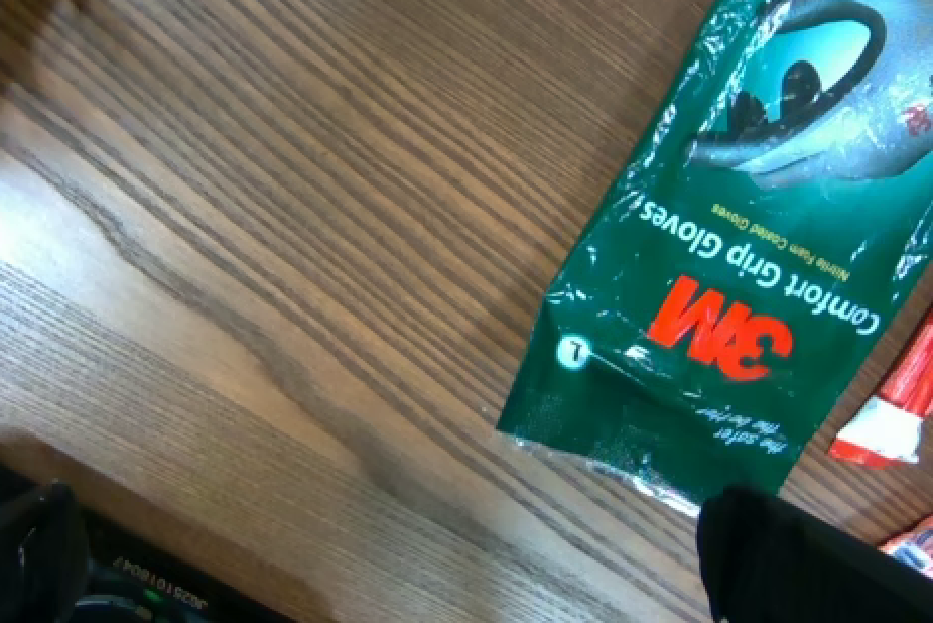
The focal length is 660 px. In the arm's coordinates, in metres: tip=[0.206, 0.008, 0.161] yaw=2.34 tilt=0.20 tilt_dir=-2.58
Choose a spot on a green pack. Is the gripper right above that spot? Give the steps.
Green pack: pixel (855, 91)
Going straight down, the gripper lands at: (383, 255)
Gap right in the image: about 0.172 m
Gap up in the image: about 0.065 m
Image right, in the arm's axes = (cos(yaw), sin(yaw)) = (cos(2.34), sin(2.34)) = (-0.696, 0.718)
Image up, in the arm's axes = (-sin(yaw), cos(yaw)) = (-0.718, -0.696)
Move = gap right * image right + gap up * image up = 0.172 * (-0.696, 0.718) + 0.065 * (-0.718, -0.696) = (-0.166, 0.078) m
Goal = tip + move = (0.206, 0.008) + (-0.166, 0.078) = (0.040, 0.086) m
Distance to move = sqrt((-0.166)^2 + 0.078^2) = 0.183 m
Lined up (within 0.02 m)? 0.183 >= 0.02, so no
